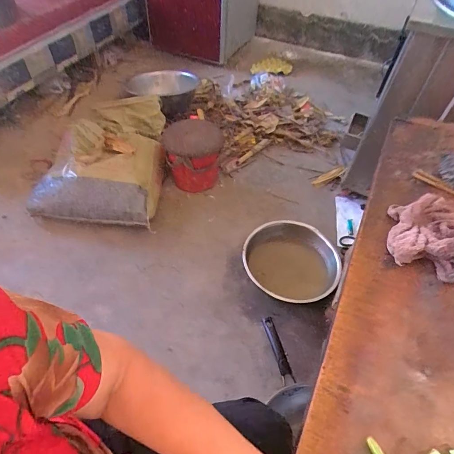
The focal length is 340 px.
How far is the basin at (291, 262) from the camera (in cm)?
116.3
